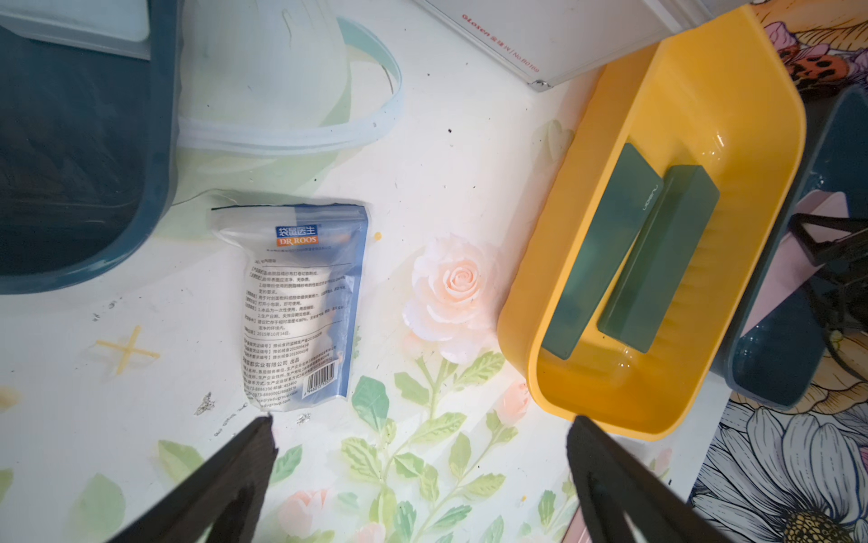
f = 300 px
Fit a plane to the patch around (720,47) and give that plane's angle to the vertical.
Approx. 10°
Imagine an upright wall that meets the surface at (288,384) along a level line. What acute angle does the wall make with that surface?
Approx. 67°
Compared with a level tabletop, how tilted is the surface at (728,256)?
Approx. 78°
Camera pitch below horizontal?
Approx. 64°
